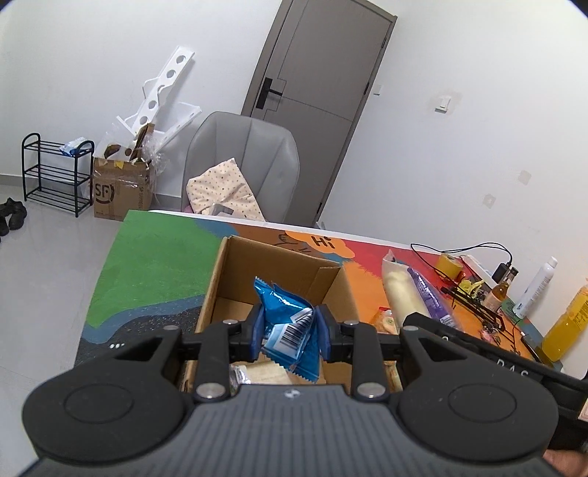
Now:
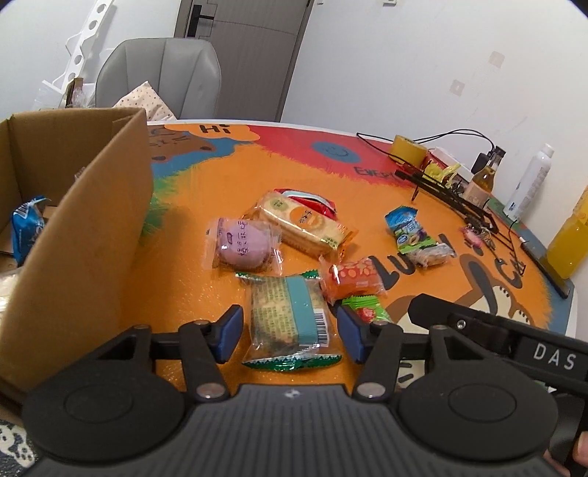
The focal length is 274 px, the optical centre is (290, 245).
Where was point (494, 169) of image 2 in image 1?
[508, 283]
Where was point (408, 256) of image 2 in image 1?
hidden
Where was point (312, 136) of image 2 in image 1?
[384, 252]
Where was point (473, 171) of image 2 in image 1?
[493, 277]
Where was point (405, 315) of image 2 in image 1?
hidden
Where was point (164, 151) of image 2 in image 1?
hidden
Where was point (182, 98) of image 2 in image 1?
[262, 180]
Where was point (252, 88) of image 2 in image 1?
[306, 167]
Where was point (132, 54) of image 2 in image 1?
[222, 128]
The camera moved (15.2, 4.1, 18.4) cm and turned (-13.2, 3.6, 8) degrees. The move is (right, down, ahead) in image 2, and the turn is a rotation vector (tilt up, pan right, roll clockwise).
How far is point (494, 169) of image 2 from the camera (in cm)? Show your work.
Same point in image 1: (508, 283)
Lens distortion: too large to triangulate
Depth ≈ 41.2 cm
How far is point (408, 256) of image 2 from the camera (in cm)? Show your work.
Same point in image 1: hidden, so can't triangulate
Depth ≈ 27.2 cm
